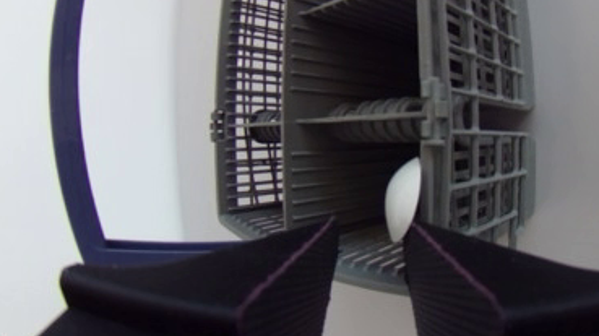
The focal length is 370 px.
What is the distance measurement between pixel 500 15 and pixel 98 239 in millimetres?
185

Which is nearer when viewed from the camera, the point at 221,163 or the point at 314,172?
the point at 314,172

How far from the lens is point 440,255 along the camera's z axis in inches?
2.67

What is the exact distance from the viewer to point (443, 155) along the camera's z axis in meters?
0.102

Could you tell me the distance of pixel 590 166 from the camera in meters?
0.149

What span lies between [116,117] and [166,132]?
0.102m

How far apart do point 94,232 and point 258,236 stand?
0.087 metres

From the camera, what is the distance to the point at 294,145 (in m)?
0.160

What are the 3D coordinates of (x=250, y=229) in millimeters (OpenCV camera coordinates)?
(-25, 31, 185)

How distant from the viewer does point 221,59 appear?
21.1 centimetres

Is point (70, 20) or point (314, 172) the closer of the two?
point (70, 20)

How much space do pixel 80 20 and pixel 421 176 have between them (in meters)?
0.122

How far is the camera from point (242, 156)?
8.60 inches

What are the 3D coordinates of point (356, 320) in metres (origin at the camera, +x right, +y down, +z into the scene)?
(0.045, 0.135, 0.302)

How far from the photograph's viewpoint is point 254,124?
20.7cm

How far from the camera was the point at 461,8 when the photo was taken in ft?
0.366

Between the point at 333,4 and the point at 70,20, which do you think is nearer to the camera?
the point at 70,20

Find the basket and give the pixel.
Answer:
[353, 59]
